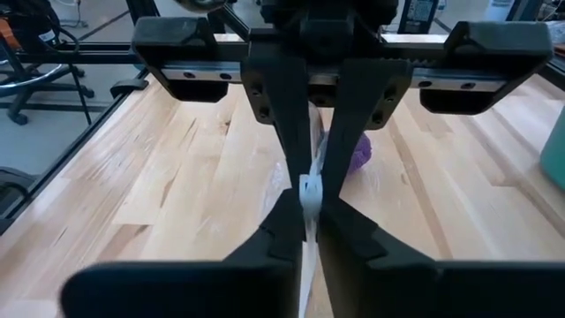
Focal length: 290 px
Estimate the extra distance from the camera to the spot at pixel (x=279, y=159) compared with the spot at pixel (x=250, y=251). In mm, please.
about 285 mm
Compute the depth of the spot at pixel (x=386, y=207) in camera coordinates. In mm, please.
about 288 mm
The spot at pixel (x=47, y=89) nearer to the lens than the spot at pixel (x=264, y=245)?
no
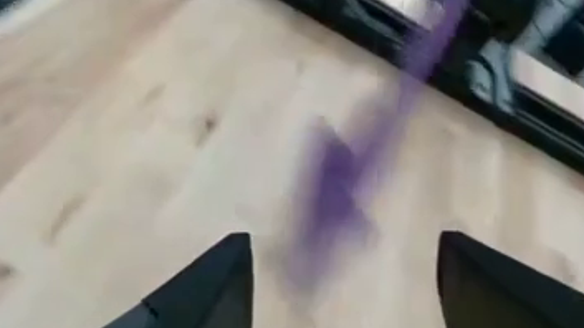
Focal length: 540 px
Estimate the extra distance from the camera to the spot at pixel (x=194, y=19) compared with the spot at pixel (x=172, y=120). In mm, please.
about 82 mm
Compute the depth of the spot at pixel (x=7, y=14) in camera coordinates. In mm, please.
about 418 mm
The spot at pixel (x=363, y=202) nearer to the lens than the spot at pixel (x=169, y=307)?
no
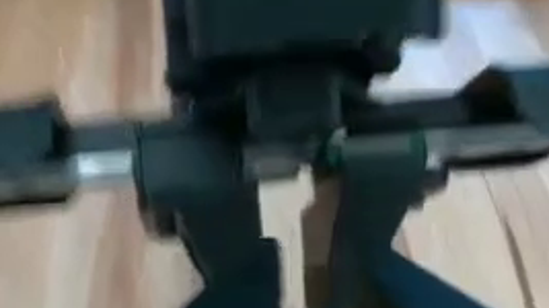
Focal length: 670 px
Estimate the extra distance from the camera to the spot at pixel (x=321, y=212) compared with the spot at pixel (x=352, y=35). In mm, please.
about 61 mm
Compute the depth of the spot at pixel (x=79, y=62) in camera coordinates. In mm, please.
about 404 mm
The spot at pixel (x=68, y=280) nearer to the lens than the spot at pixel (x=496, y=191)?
yes
